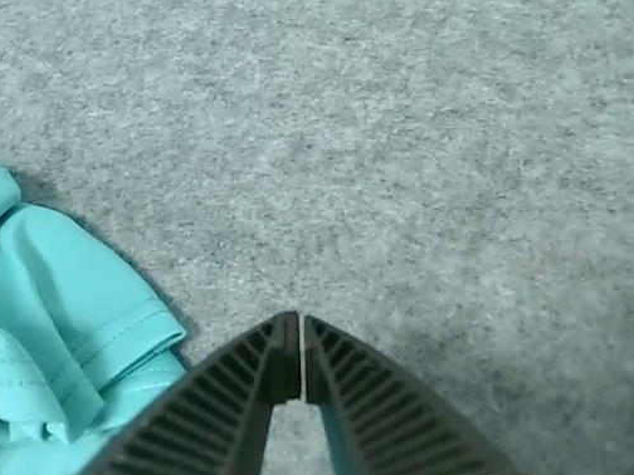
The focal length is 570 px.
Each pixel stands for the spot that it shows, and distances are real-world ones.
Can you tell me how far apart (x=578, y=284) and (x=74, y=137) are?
179 mm

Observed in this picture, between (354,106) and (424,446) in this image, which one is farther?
(354,106)

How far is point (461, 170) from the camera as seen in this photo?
0.651ft

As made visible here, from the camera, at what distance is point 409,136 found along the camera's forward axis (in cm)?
20.2

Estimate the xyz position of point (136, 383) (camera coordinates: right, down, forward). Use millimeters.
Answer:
(-53, 43, 171)

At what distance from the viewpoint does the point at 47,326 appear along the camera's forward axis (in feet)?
0.559

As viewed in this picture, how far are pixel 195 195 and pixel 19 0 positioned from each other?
0.343 ft

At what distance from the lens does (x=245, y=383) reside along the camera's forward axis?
11.0cm

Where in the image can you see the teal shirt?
[20,343]

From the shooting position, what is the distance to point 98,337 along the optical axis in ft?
0.568

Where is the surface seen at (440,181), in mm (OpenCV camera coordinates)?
(43, -19, 197)

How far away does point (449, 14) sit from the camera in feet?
0.706

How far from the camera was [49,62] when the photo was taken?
211mm

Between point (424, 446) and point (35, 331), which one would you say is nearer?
point (424, 446)

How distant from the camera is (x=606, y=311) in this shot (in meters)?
0.185

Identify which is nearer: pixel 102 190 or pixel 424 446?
pixel 424 446

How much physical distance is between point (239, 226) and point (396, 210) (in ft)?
0.177

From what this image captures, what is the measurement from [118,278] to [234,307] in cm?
3.7
